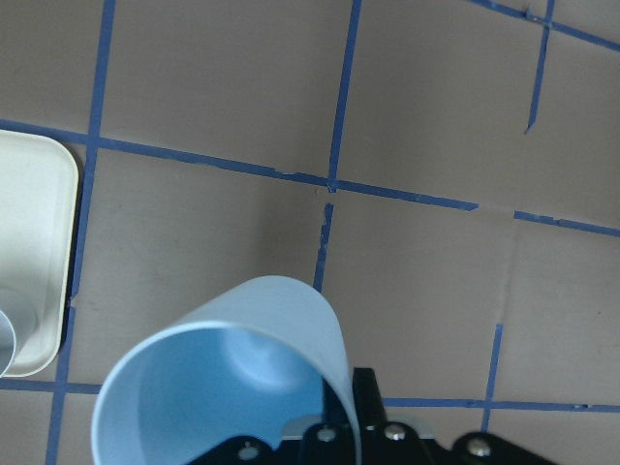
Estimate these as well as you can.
Distance of the surface at (17, 87) from the lens? Say it as you would aloud.
Answer: forty-one centimetres
In the actual world, the surface at (17, 87) is how far from the surface at (199, 338)? Say it as you would aloud.
Answer: thirty-five centimetres
What's the distance to the surface at (314, 321) from the camera position? Say it as you would aloud.
Answer: seventeen centimetres
